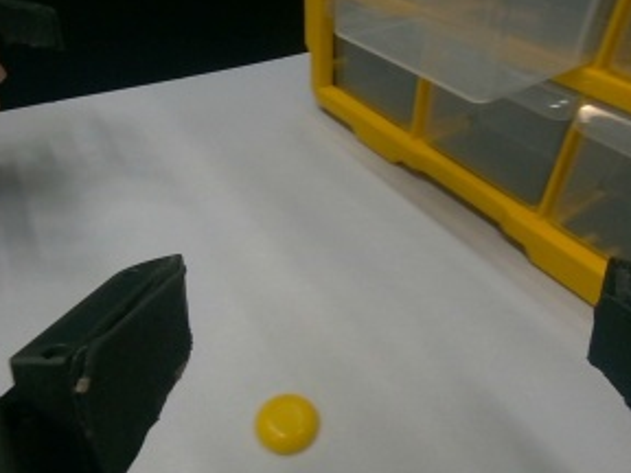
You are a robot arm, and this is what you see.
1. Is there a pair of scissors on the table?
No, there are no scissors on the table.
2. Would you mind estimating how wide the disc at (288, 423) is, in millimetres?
~30 millimeters.
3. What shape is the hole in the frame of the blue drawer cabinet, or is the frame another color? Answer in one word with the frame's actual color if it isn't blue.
Yellow
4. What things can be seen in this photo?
A small round yellow object, a storage unit with clear drawers, a white surface and dark gripper fingers are in view.
